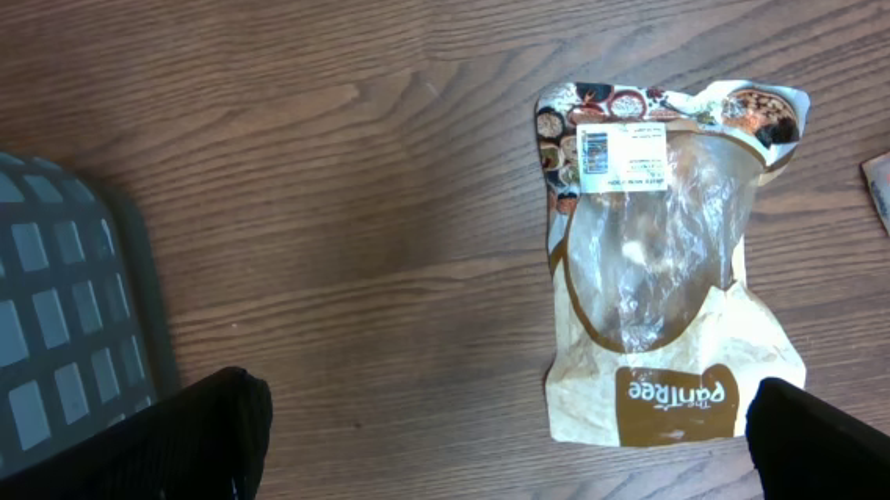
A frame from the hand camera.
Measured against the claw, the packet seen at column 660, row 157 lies right.
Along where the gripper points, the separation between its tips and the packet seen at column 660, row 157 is 7.7 in.
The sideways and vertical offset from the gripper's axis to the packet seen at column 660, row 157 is 3.4 in right and 0.8 in down.
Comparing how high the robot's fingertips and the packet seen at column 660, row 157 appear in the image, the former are lower.
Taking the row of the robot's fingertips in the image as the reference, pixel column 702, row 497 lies below it.
